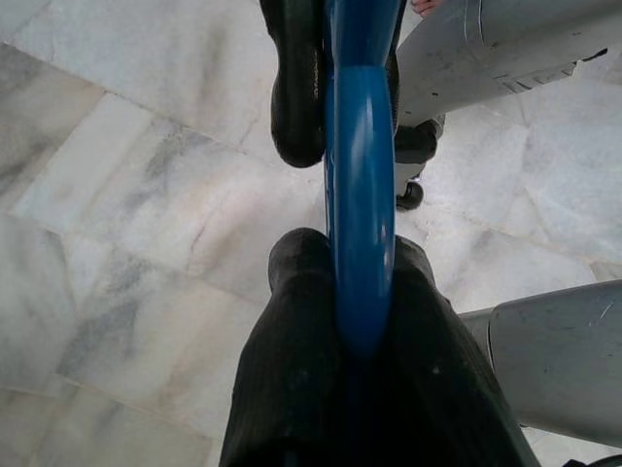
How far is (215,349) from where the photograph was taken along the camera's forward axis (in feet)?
2.542

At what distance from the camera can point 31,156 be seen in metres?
0.808

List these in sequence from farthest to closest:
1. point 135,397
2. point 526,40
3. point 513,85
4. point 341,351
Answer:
point 135,397 > point 513,85 > point 526,40 > point 341,351

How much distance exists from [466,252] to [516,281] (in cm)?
11.8

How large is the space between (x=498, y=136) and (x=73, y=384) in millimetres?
999

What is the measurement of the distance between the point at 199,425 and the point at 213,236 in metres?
0.366

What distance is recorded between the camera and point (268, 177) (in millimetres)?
800

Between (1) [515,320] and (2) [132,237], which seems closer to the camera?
(1) [515,320]

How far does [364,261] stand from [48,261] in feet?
2.956

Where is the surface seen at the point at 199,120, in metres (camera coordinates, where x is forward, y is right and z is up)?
(0.806, -0.229, 0.230)

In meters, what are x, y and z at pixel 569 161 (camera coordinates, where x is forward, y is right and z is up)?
(0.845, 0.550, 0.154)

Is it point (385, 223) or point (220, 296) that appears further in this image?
point (220, 296)

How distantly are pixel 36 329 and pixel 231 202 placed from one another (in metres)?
0.455

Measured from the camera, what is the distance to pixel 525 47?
248 millimetres

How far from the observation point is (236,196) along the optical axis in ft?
2.613

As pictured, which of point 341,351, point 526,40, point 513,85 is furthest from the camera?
point 513,85

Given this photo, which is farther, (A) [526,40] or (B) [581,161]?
(B) [581,161]

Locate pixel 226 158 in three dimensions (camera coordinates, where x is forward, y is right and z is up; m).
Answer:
(0.801, -0.173, 0.152)

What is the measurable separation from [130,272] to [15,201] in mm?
279

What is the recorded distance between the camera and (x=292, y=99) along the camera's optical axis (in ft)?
0.295

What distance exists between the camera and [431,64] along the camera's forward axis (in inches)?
12.05

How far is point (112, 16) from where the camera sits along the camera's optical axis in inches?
32.99

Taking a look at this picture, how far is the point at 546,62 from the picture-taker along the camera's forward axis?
253mm
